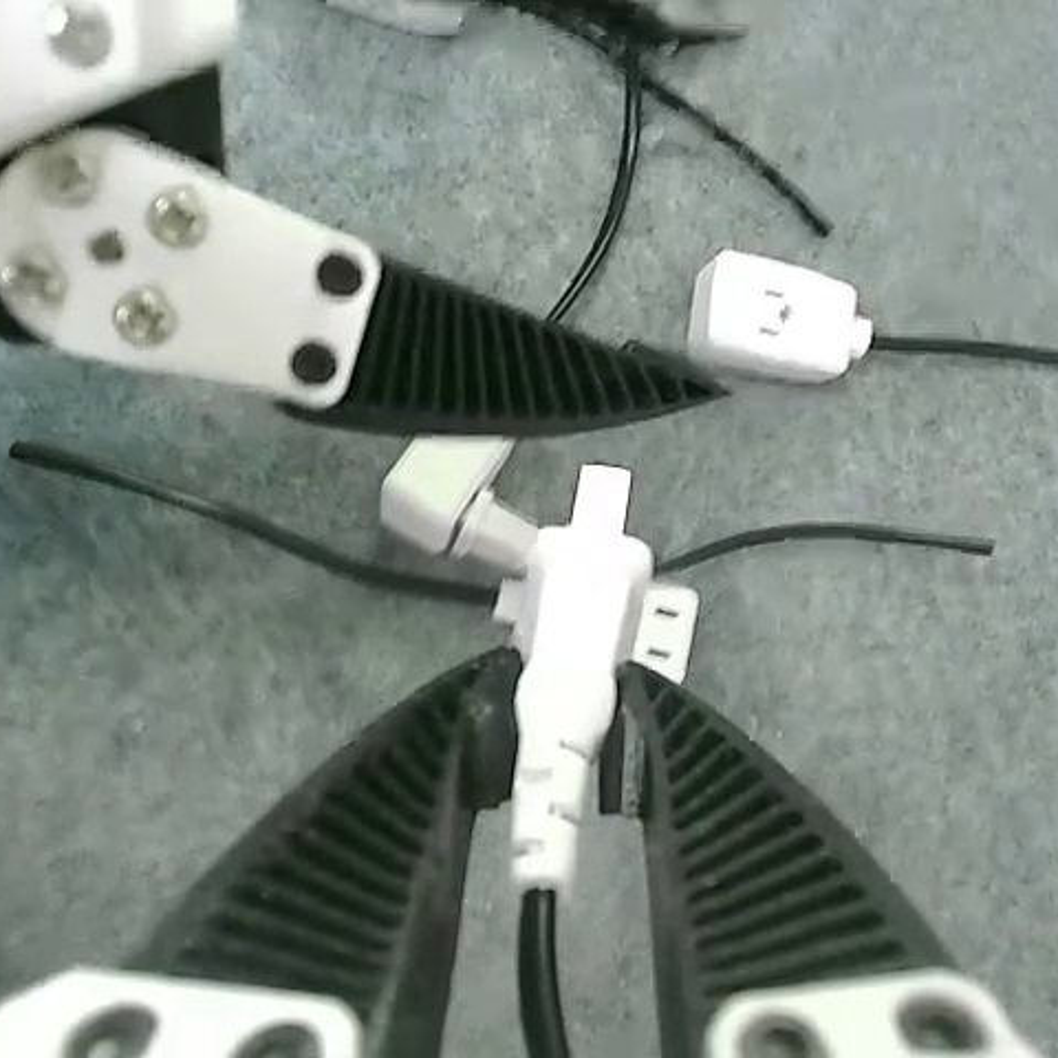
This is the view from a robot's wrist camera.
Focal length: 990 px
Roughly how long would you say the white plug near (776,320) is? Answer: 59 millimetres
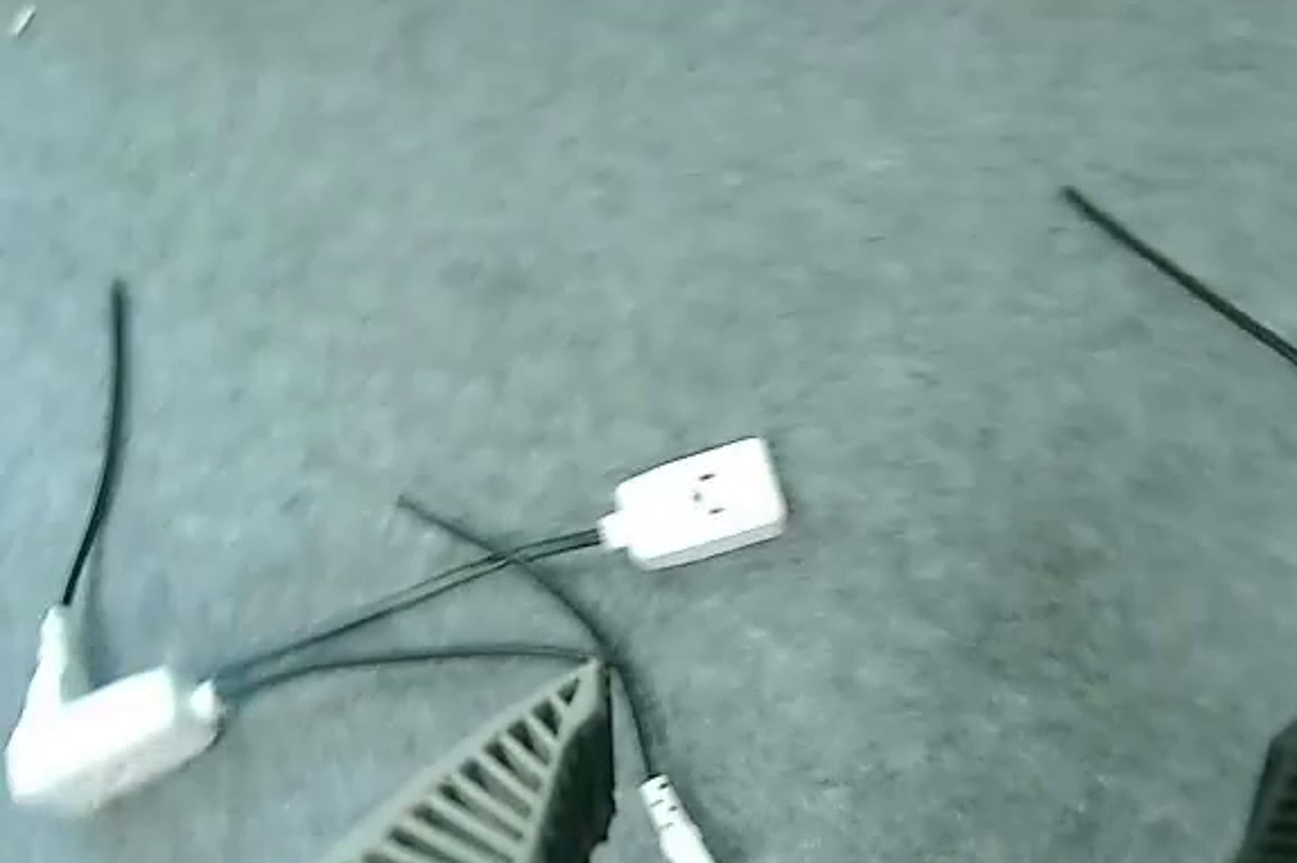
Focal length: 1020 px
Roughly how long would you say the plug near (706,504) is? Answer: 60 millimetres
